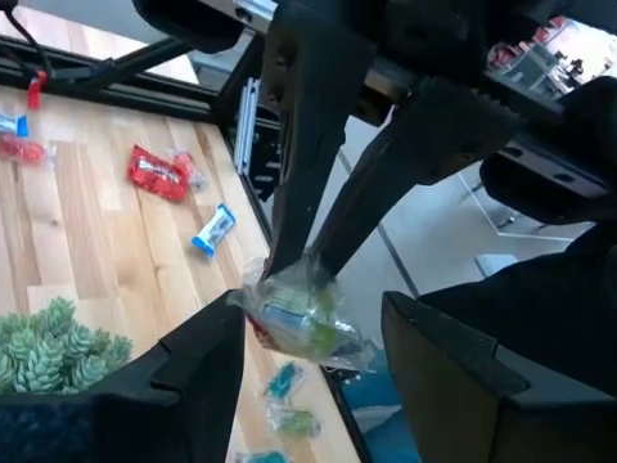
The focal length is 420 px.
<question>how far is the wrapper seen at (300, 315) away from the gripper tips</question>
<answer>0.2 in</answer>
